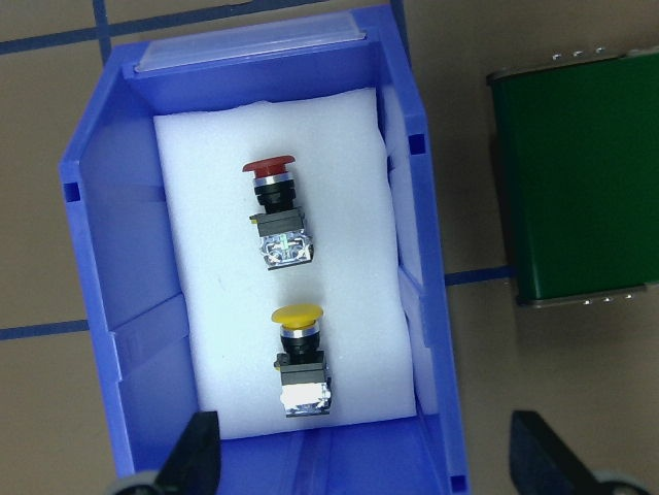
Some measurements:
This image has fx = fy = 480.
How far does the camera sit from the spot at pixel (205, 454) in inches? 5.1
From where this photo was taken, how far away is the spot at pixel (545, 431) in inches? 5.1
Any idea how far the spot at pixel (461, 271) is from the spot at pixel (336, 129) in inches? 6.1
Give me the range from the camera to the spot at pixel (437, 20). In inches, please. 14.8
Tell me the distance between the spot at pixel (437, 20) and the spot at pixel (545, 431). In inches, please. 13.4
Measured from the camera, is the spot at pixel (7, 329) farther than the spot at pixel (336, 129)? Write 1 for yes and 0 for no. 1
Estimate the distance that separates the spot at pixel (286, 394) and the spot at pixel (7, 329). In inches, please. 10.2
